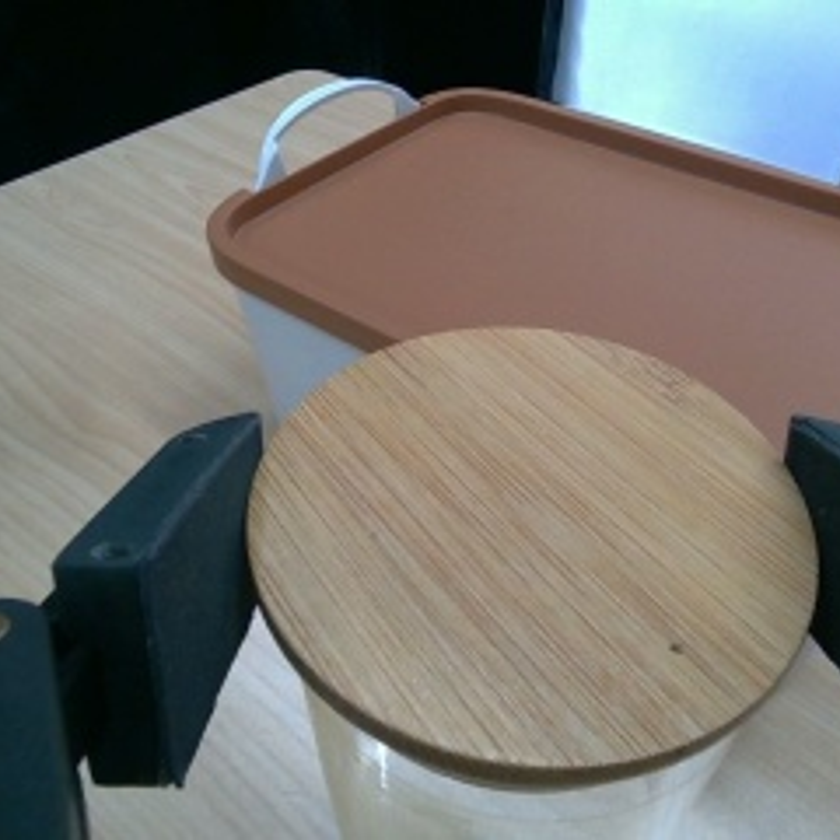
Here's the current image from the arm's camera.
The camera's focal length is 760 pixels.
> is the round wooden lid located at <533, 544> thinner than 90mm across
Yep
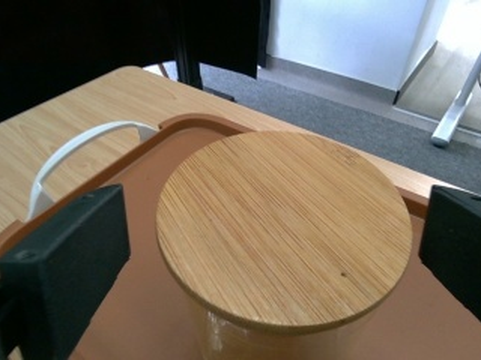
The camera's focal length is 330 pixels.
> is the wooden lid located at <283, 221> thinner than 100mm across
Yep
